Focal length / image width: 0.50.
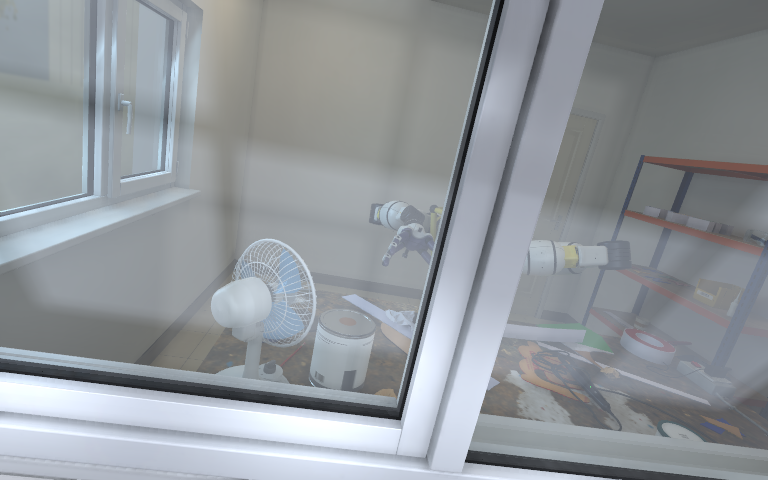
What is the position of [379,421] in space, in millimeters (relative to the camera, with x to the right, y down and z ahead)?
(-7, 273, 593)

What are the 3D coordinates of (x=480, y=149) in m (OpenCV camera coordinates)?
(0.119, -0.112, 0.487)

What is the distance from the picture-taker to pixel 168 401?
0.548m

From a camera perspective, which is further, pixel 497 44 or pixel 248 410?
pixel 248 410

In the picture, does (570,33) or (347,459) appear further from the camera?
(347,459)

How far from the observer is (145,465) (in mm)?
547

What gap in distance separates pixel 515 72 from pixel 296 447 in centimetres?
58.8

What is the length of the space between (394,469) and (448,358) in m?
0.187

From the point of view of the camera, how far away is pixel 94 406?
540 mm

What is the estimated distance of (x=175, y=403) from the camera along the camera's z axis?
0.548 metres

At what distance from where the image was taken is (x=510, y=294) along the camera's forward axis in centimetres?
51.9

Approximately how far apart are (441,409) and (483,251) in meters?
0.246

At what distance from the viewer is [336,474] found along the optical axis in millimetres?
574

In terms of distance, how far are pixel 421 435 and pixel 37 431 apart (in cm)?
52.2

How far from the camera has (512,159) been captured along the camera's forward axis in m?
0.485

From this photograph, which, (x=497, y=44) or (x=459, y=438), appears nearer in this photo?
(x=497, y=44)

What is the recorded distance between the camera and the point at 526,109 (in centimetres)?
47.0

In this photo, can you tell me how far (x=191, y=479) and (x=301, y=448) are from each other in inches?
6.17

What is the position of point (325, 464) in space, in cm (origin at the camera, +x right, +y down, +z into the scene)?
(-8.4, 32.4, 56.8)

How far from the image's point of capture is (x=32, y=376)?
0.541 meters

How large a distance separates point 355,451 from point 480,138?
484 millimetres
